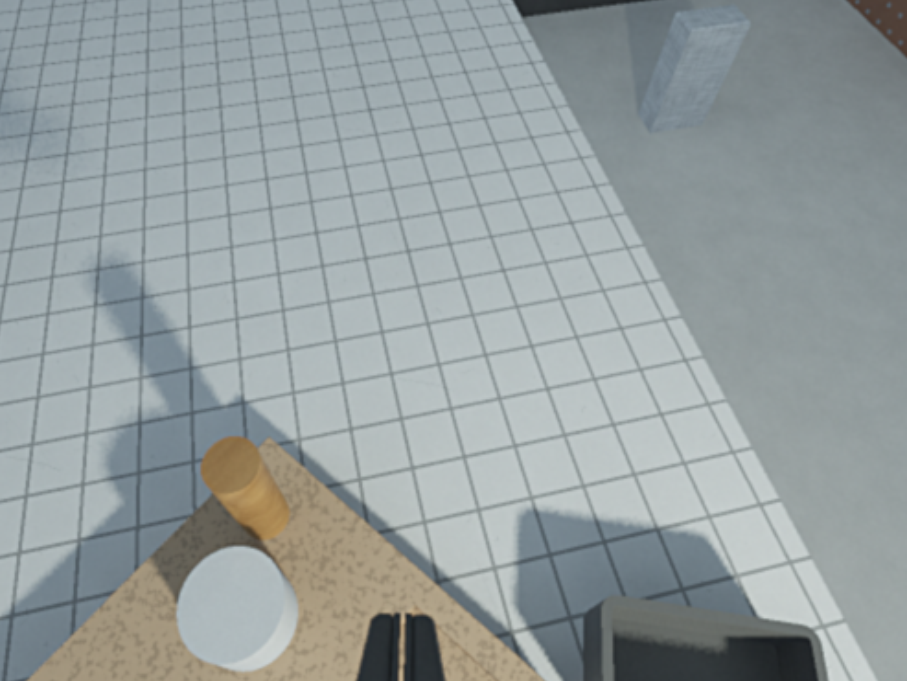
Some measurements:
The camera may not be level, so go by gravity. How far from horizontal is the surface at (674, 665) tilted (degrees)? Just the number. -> 0
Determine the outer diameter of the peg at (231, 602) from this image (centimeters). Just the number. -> 3.7
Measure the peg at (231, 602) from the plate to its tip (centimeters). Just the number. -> 3.2
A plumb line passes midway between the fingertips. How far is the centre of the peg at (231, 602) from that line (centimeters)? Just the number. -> 6.3
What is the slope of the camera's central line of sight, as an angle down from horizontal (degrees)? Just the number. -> 60
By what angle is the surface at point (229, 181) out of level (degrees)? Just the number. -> 0
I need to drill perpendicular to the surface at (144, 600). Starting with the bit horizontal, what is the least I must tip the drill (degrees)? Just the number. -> 90
